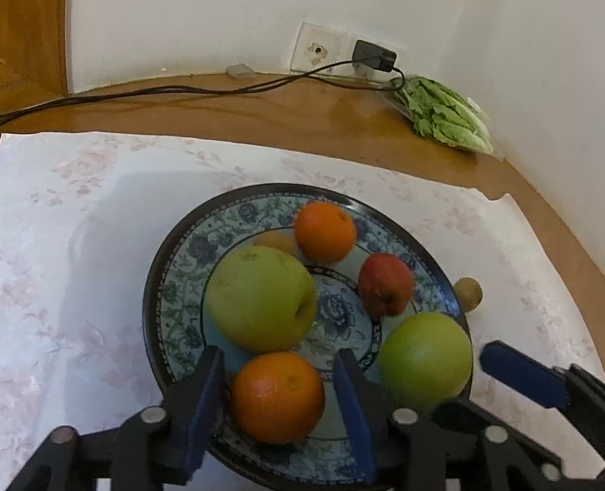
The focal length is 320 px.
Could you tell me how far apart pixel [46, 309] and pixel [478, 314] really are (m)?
0.273 meters
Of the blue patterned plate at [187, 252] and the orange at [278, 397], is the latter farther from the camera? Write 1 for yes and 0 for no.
0
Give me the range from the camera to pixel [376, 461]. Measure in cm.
6.2 centimeters
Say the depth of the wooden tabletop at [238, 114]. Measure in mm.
313 millimeters
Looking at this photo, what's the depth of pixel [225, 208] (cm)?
17.3 centimeters
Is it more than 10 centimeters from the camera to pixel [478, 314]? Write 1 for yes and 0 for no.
1
